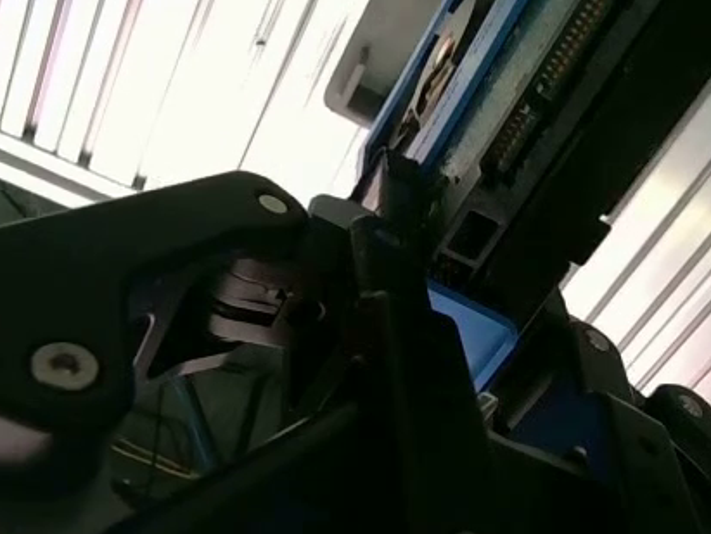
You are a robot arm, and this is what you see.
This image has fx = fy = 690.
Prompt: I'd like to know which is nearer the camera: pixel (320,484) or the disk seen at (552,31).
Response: Pixel (320,484)

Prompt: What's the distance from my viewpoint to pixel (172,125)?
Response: 48.6 cm

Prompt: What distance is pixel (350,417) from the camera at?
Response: 8.7 cm

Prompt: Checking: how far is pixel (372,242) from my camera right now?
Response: 11.7 cm

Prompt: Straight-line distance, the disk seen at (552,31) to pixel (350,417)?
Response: 7.2 cm

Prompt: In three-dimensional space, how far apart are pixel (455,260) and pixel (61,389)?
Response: 7.6 cm

